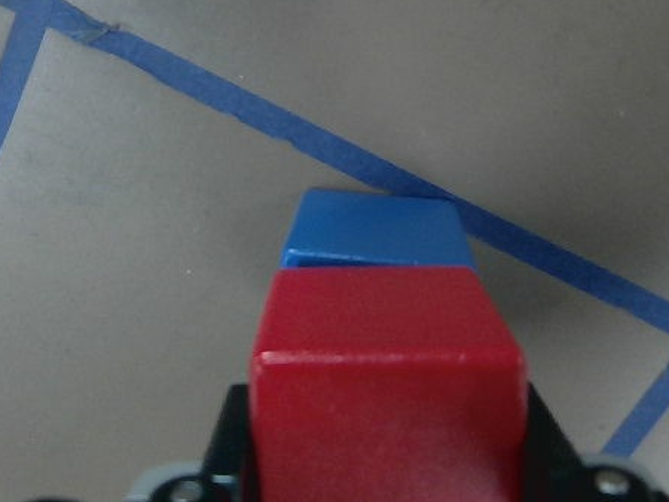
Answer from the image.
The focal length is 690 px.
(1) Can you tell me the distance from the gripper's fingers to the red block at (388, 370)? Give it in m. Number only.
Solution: 0.037
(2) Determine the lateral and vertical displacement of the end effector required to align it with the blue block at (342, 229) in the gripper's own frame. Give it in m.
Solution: left by 0.008 and up by 0.038
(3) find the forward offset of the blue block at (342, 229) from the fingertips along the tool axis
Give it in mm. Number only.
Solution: 33
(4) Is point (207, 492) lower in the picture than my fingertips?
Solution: yes
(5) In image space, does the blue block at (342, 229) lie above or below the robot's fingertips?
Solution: above
